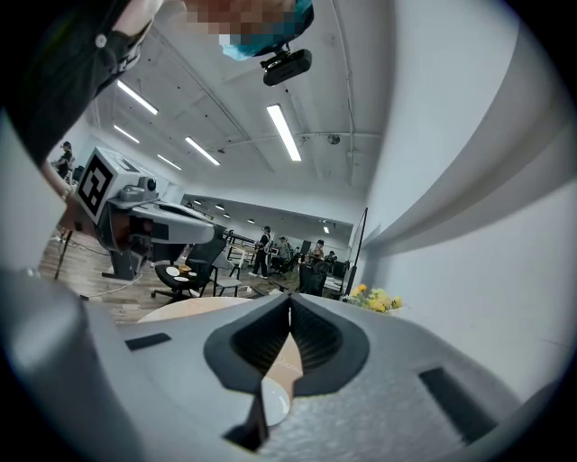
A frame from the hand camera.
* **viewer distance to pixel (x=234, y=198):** 437 centimetres.
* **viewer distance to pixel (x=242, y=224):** 547 centimetres.
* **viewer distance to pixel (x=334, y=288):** 213 centimetres.
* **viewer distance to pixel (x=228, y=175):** 477 centimetres.
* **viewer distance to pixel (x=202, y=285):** 131 centimetres.
